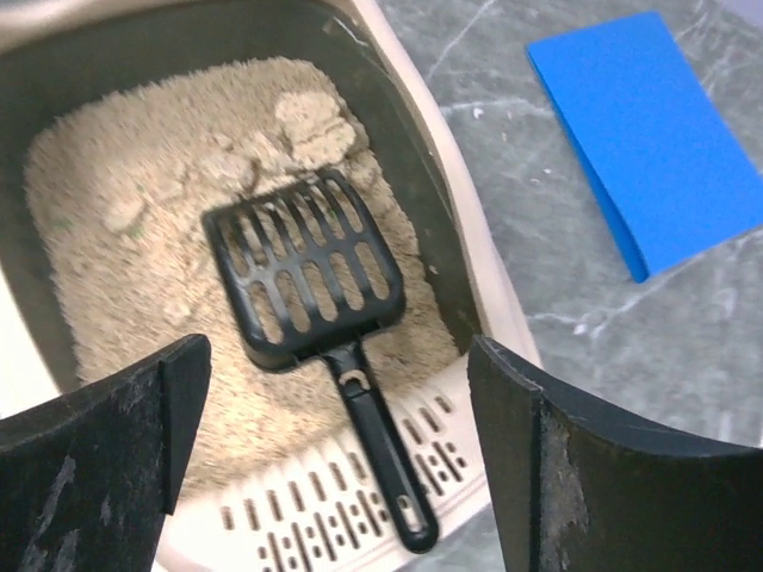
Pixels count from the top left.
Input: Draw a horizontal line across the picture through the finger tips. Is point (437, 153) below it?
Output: no
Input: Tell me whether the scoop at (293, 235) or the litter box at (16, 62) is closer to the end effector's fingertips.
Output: scoop
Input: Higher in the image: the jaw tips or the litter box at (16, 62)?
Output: the litter box at (16, 62)
